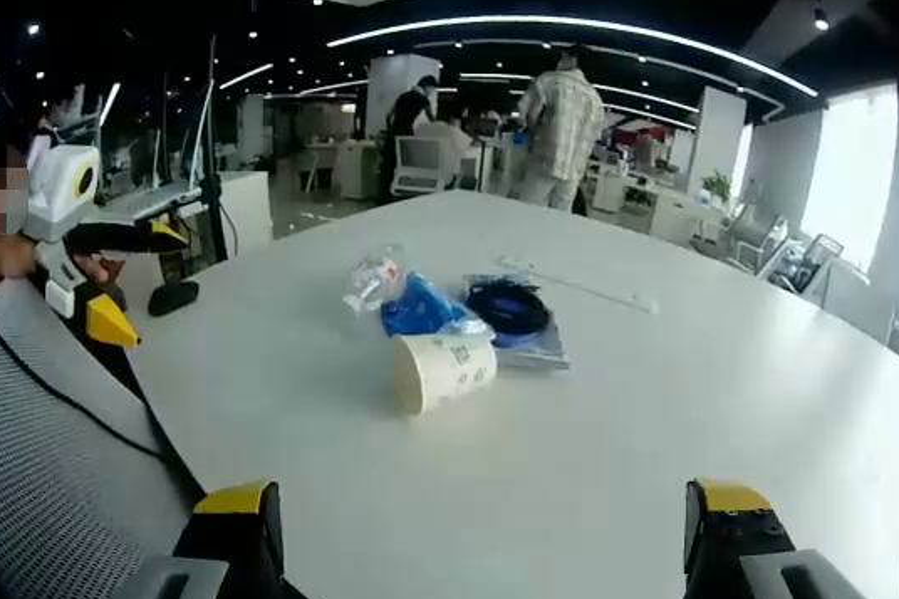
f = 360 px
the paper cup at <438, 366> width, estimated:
57 millimeters
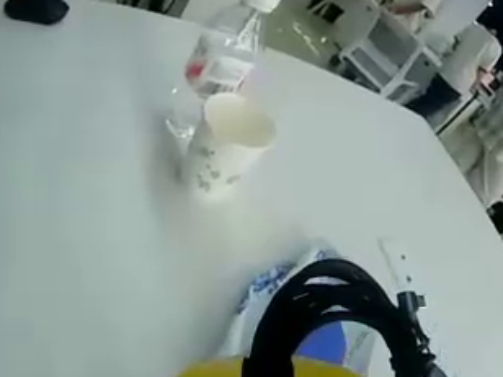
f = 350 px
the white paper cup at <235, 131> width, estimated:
53 millimeters
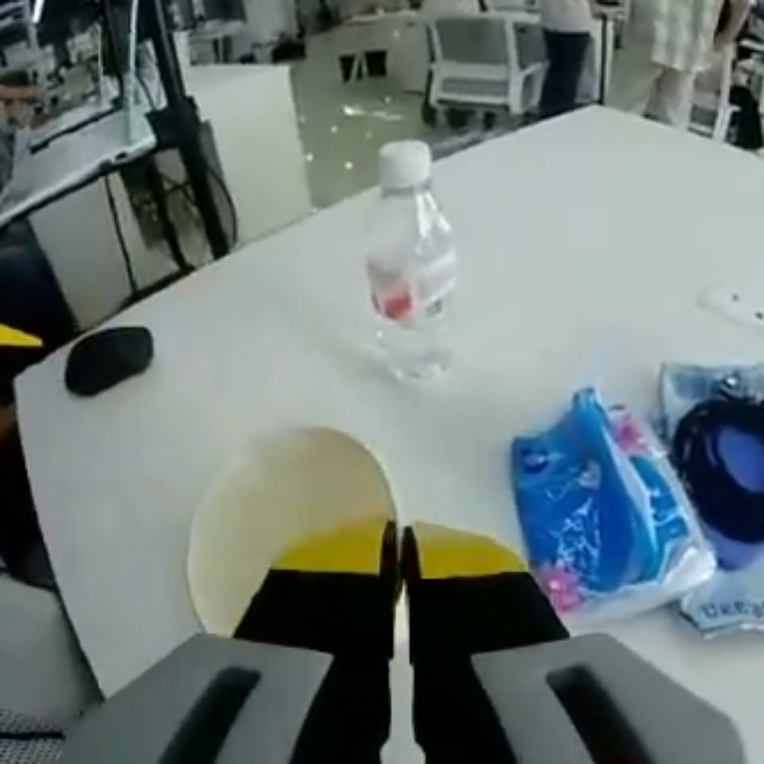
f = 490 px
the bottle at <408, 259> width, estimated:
55 millimeters
